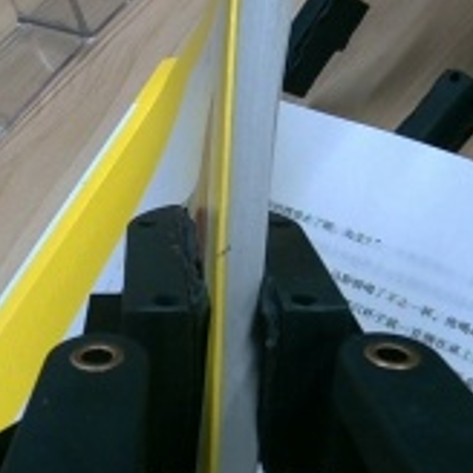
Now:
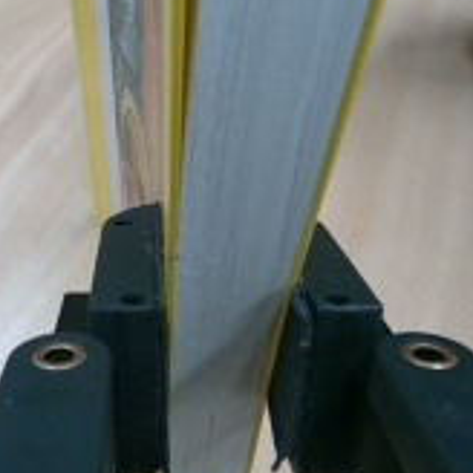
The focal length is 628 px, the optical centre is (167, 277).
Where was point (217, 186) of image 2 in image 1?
moved
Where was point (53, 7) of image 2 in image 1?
out of view
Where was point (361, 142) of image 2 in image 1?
out of view
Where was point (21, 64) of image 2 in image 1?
out of view
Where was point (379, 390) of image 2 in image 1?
on the gripper
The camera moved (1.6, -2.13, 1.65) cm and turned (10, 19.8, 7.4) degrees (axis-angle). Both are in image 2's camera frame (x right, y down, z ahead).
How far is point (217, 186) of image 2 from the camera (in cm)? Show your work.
Same point in image 1: it moved, so can't triangulate
Depth ≈ 7.1 cm
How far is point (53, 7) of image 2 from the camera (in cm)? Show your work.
Same point in image 1: out of view, so can't triangulate
Depth ≈ 38.7 cm
